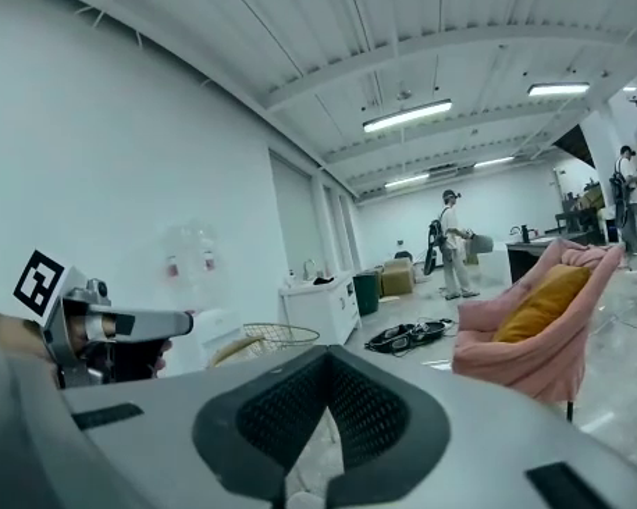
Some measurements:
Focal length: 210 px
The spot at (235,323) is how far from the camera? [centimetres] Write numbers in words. One hundred twelve centimetres.
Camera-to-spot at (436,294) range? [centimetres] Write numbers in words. Three hundred thirty-nine centimetres.
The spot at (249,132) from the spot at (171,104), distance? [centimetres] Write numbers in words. Ninety-seven centimetres.
